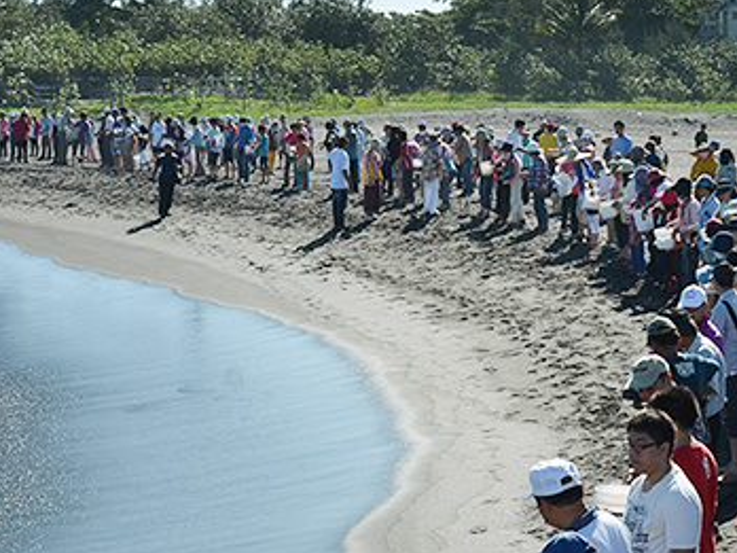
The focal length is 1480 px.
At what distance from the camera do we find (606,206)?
76.0 ft

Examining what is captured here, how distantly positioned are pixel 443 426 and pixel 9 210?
2617cm

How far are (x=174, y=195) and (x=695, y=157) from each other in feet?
57.3

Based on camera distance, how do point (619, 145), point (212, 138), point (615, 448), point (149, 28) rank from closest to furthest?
point (615, 448) → point (619, 145) → point (212, 138) → point (149, 28)

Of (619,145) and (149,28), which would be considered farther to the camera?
(149,28)

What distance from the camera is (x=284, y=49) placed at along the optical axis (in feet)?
237

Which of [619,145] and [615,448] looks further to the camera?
[619,145]

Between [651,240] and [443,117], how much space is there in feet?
128

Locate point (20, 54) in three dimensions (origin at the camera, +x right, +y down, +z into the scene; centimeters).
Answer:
(-1631, -1050, 7045)

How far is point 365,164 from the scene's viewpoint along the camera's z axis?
3093 centimetres

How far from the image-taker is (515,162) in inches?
1107

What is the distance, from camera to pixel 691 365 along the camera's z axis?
400 inches

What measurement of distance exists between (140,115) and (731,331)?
52.3 meters

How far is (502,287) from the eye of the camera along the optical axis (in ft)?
77.0

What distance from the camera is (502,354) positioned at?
19.5m

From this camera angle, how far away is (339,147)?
97.8 feet

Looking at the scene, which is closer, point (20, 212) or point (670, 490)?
point (670, 490)

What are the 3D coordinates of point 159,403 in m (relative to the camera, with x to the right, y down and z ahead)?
(-2.63, 1.60, 19.21)

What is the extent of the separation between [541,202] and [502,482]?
13.6 meters

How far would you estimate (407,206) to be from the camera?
103 ft

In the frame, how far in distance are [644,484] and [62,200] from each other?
1384 inches

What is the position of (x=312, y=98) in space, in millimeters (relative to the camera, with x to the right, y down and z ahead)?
(-2482, -7983, 66294)

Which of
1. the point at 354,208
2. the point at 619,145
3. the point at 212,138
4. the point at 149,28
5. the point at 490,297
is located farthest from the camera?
the point at 149,28
